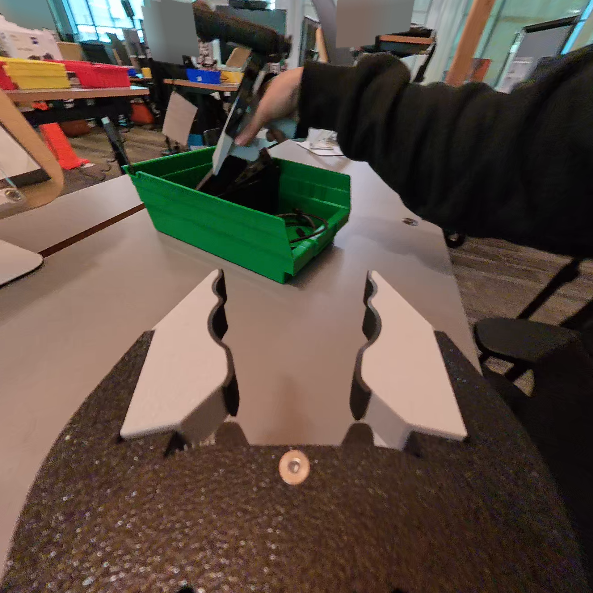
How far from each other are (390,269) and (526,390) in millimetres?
1099

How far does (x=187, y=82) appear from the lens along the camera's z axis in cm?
259.7

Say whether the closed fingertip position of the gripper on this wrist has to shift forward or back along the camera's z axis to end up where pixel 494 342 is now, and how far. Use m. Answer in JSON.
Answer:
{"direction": "forward", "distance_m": 0.200}

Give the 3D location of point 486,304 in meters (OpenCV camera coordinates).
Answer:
(1.154, 0.052, 1.512)

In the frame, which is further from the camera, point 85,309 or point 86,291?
point 86,291

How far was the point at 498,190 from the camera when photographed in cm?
27.8

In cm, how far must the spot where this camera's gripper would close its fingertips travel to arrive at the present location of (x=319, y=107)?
29.4

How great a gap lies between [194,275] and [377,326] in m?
0.314

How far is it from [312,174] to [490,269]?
1961mm

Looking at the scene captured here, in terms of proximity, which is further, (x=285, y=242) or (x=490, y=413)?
(x=285, y=242)

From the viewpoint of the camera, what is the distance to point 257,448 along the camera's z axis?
0.175 ft

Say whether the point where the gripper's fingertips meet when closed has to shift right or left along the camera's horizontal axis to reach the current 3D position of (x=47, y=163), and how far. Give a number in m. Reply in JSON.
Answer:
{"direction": "left", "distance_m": 0.306}

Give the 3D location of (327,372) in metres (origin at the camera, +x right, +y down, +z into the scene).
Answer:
(0.032, 0.077, 0.253)

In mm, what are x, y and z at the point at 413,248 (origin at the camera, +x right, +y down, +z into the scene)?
(213, -88, 454)

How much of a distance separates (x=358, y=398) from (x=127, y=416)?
6.2cm

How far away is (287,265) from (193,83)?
3.321 meters

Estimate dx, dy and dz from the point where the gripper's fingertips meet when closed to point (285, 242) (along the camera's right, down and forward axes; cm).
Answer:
(-1.3, -4.9, 14.0)

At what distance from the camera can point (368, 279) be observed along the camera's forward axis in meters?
0.125

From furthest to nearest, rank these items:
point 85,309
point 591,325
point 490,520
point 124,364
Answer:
point 85,309, point 591,325, point 124,364, point 490,520

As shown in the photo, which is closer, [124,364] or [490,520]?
[490,520]

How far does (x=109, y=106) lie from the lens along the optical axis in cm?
160.8

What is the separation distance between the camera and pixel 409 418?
0.063m

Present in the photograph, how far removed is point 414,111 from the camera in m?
0.286

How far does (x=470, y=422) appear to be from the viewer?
62 mm

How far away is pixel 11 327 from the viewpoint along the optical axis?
10.41 inches

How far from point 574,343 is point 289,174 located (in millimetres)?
445

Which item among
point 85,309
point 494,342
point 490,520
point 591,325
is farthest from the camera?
point 494,342
